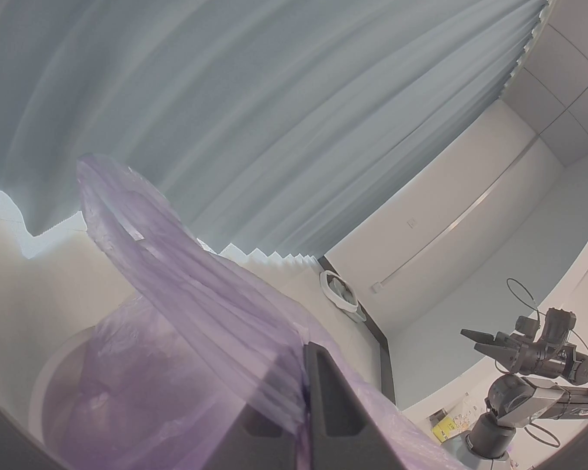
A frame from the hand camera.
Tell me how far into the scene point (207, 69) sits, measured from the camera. 36.6 centimetres
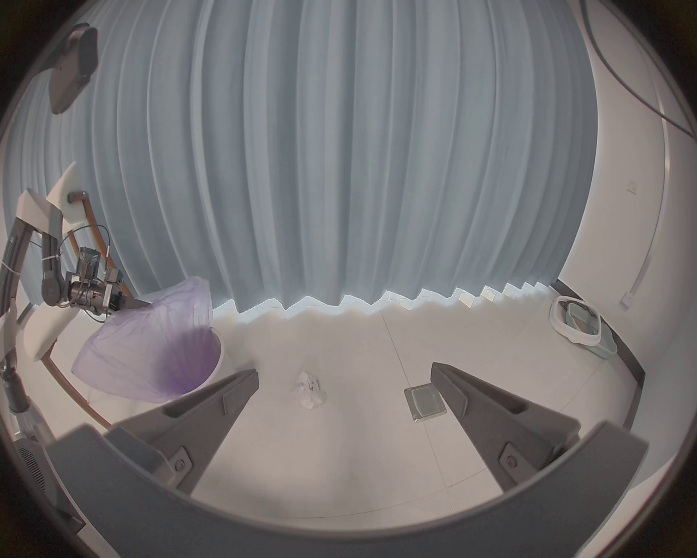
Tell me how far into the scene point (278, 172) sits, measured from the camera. 53.5 centimetres
